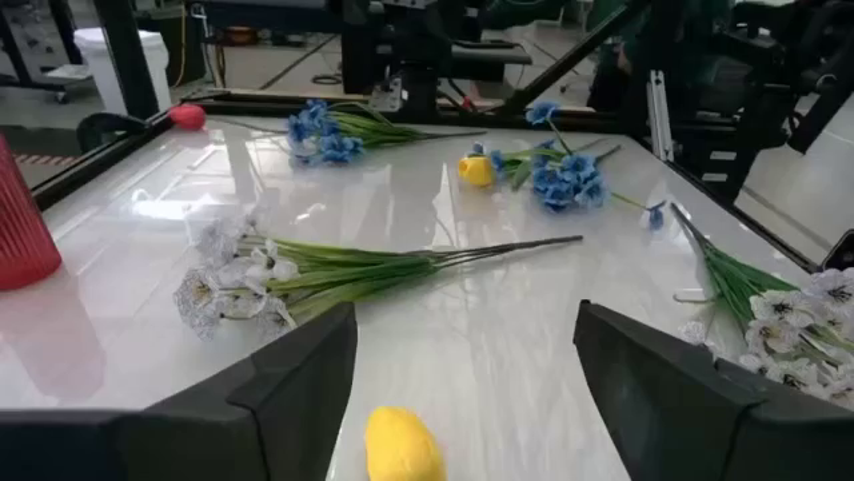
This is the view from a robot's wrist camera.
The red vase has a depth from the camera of 31.2 cm.
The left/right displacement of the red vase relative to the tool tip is 30.2 cm to the left.
